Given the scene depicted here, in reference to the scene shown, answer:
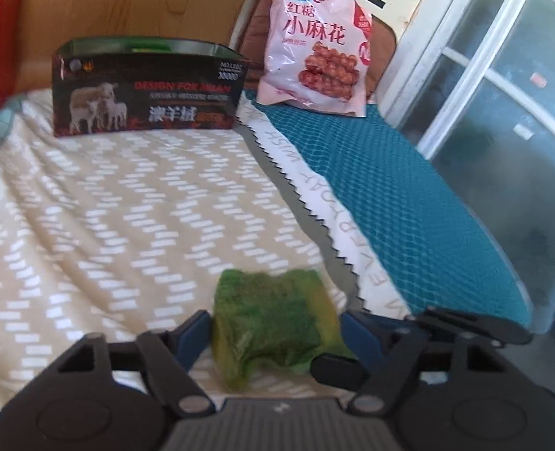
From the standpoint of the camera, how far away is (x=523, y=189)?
43.8 centimetres

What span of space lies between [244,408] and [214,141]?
10.99 inches

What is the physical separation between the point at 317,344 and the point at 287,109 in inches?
13.97

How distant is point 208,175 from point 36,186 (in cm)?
15.2

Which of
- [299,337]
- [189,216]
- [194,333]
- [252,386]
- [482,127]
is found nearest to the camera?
[194,333]

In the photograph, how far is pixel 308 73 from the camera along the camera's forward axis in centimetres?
40.8

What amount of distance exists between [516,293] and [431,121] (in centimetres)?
47.3

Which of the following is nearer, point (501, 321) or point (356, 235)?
point (501, 321)

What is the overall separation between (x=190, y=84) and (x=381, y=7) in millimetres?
519

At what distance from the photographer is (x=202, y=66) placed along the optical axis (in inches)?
10.20

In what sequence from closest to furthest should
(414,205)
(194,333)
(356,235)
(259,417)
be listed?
1. (259,417)
2. (194,333)
3. (356,235)
4. (414,205)

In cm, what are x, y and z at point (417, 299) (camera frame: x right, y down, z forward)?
(12.4, 6.4, 23.5)

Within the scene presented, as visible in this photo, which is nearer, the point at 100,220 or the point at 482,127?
the point at 100,220

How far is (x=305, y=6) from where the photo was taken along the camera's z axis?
36.1 centimetres

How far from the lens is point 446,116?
0.538 meters

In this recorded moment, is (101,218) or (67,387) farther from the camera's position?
(101,218)

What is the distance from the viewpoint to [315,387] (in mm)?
150

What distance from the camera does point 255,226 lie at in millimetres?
226

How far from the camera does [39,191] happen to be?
170 millimetres

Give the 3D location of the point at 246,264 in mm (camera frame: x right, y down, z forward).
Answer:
(-21, 26, 196)

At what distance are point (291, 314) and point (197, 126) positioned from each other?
23.4 centimetres

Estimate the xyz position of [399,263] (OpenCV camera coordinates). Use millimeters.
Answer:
(114, 34, 259)

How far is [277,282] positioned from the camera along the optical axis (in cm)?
19.1
